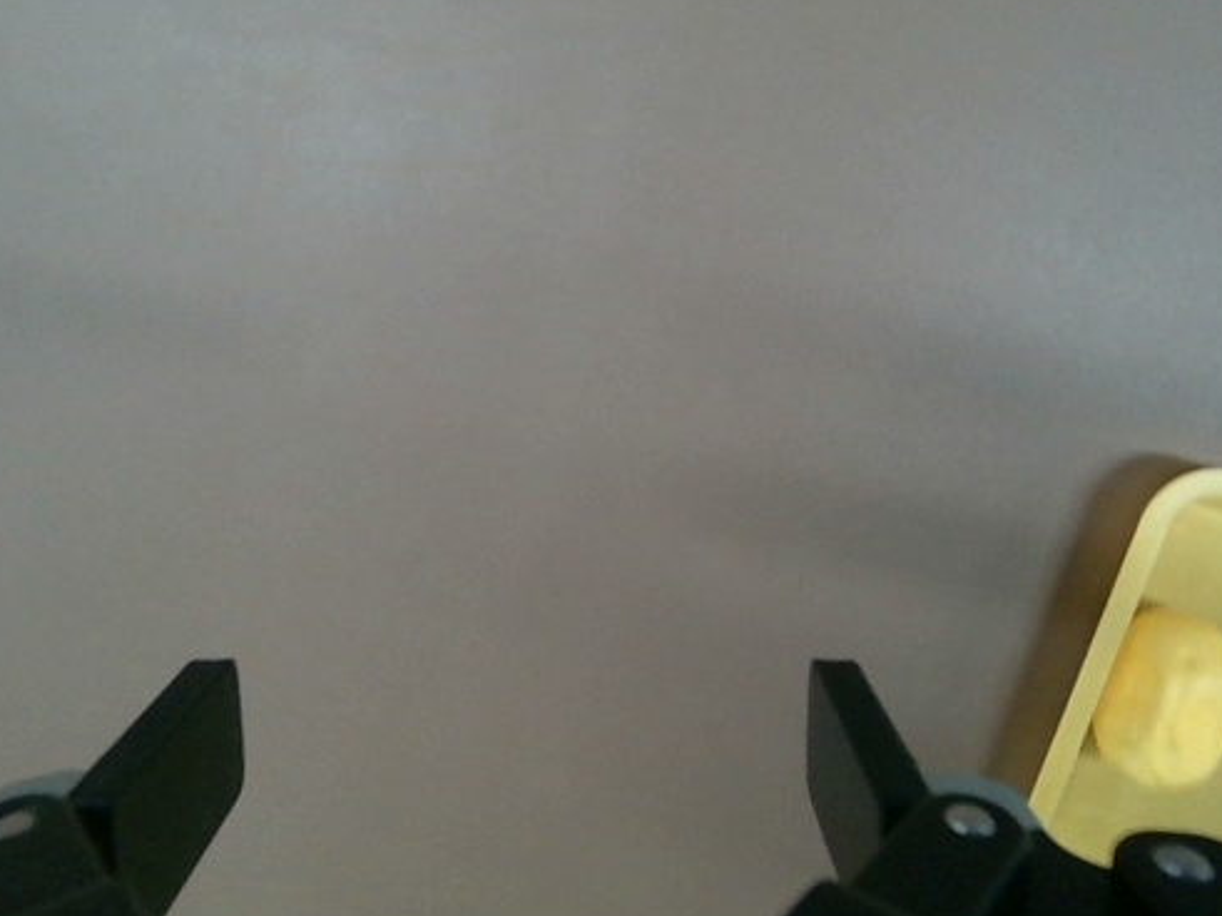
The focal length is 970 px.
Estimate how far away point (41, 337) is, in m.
0.524
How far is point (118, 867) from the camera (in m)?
0.115
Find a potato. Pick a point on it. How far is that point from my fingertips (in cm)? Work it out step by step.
Where the fingertips would meet: pixel (527, 723), depth ≈ 16.4 cm
Potato: pixel (1166, 693), depth ≈ 47.8 cm
Ahead = object depth − fingertip depth = 47.8 − 16.4 = 31.4 cm
Right of the fingertips ≈ 30.0 cm
Down from the fingertips ≈ 10.5 cm
Straight-line distance = √(ahead² + right² + down²) = √(31.4² + 30.0² + 10.5²) = 44.7 cm
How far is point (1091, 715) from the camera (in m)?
0.504
